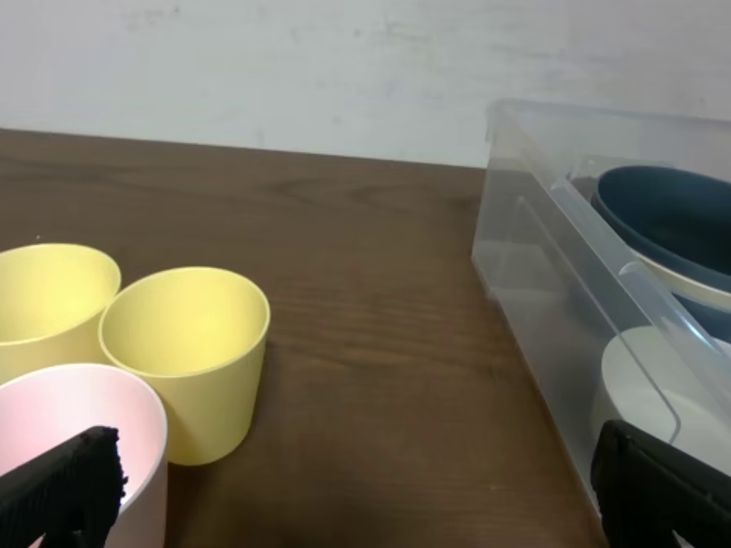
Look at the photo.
How far is it from the fingertips to the yellow cup at 186,320? Measure in cm.
20.0 cm
Is the dark blue bowl at 704,226 left or right of the robot hand?
right
The dark blue bowl at 704,226: still ahead of the fingertips after they advance 73 cm in the direction they face? (yes/no)
no
